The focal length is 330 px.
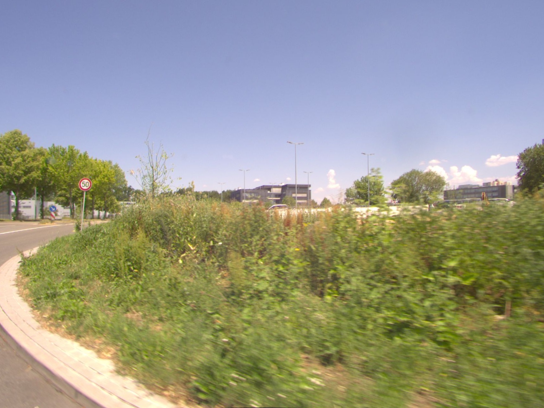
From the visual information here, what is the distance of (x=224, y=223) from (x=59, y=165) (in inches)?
1425

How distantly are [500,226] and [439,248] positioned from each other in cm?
81

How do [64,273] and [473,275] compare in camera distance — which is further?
[64,273]

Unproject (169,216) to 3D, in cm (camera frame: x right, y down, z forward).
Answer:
(-261, 30, 838)

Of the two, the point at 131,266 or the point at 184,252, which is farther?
the point at 184,252

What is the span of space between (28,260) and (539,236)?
32.7ft

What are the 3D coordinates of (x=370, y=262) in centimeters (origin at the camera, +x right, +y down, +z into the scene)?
(141, 81, 482)

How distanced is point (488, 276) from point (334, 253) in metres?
2.16

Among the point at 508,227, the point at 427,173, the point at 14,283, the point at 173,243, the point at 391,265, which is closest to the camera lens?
the point at 391,265

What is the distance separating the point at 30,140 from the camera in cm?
3805

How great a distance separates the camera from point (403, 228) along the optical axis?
5.50 m

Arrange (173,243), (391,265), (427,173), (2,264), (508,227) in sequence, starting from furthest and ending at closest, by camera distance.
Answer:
(427,173) → (2,264) → (173,243) → (508,227) → (391,265)

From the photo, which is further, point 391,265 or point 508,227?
point 508,227

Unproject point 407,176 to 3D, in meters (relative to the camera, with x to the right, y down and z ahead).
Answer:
(28.73, -5.48, 72.53)

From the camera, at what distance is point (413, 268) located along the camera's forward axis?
4.44 meters

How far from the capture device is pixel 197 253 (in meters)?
8.04

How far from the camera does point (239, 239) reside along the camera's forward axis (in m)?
6.62

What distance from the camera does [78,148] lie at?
39.1 m

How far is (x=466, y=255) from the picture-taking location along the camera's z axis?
466 cm

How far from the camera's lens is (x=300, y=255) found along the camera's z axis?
18.7 ft

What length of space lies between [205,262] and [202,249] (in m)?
1.06

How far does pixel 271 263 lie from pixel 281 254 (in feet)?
1.36

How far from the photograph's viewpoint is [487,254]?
14.2 ft
